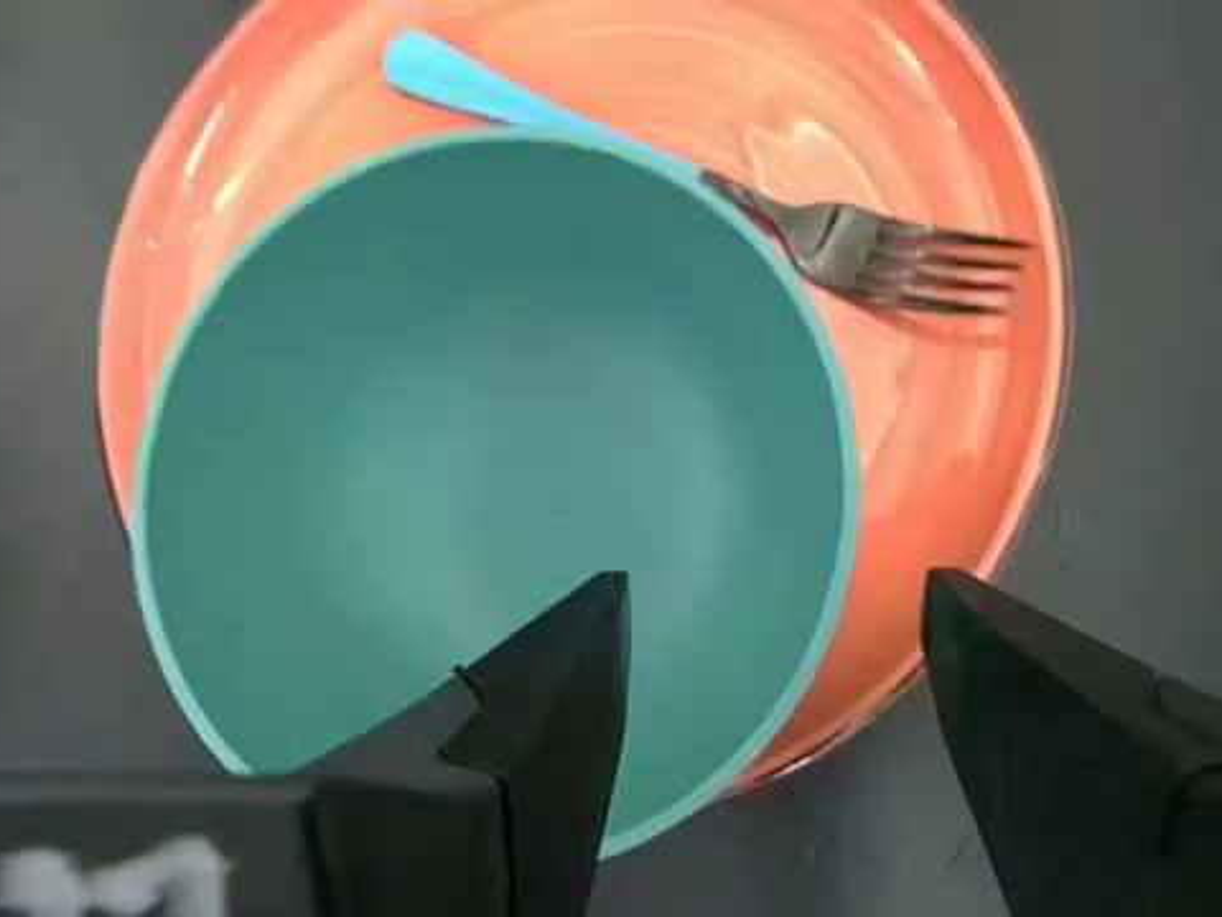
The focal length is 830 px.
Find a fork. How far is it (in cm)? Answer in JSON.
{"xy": [892, 263], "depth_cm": 22.2}
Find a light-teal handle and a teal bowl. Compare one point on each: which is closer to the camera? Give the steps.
Light-teal handle: pixel (434, 72), depth ≈ 24.3 cm
Teal bowl: pixel (502, 393), depth ≈ 21.9 cm
Comparison: 21.9 < 24.3
Closer: teal bowl
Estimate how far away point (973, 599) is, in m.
0.094
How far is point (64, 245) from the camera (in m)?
0.267
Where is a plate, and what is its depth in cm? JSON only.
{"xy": [831, 98], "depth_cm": 22.6}
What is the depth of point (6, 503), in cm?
25.8
